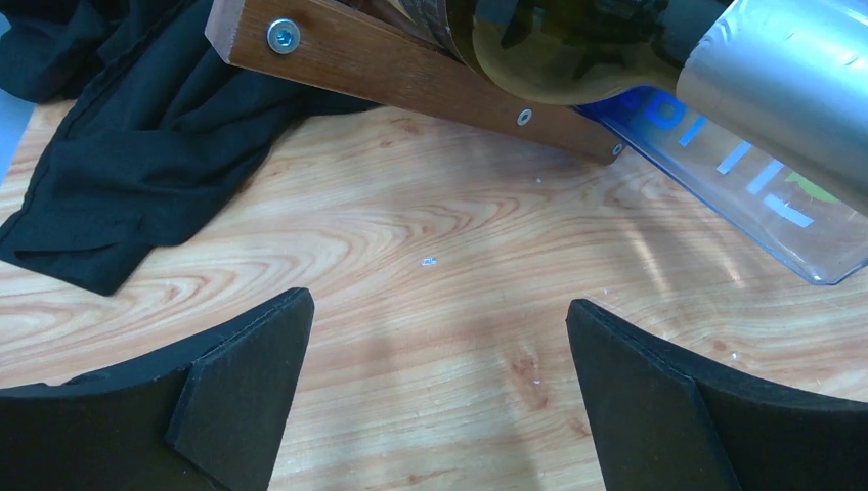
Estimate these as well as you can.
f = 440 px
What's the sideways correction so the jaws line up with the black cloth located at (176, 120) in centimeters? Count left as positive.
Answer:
16.5
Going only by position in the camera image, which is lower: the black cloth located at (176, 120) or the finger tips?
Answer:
the finger tips
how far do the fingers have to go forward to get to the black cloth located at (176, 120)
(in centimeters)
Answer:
14.9
